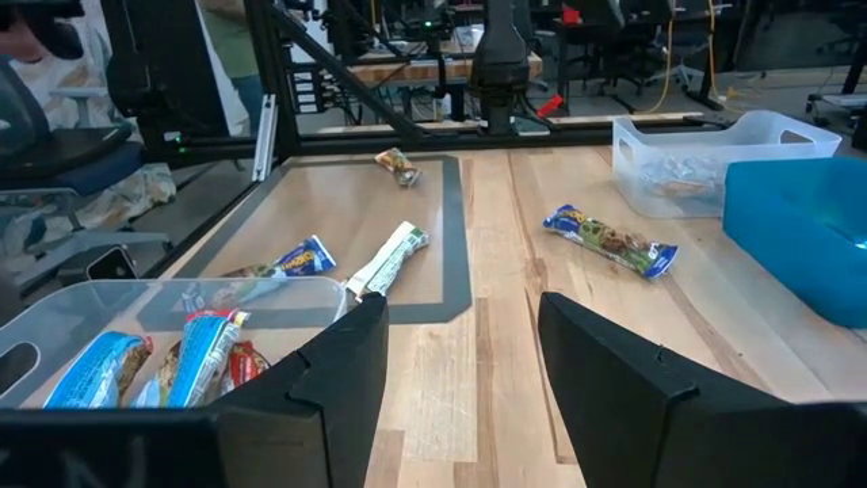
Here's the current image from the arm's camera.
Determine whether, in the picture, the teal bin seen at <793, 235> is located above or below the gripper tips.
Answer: Above.
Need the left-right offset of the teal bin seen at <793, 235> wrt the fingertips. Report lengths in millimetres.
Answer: Right by 281 millimetres.
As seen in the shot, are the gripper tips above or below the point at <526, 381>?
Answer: Above.
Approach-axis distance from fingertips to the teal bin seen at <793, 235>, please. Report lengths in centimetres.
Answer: About 23.6 centimetres.
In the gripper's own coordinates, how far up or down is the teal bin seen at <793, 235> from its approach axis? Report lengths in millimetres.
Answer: Down by 62 millimetres.
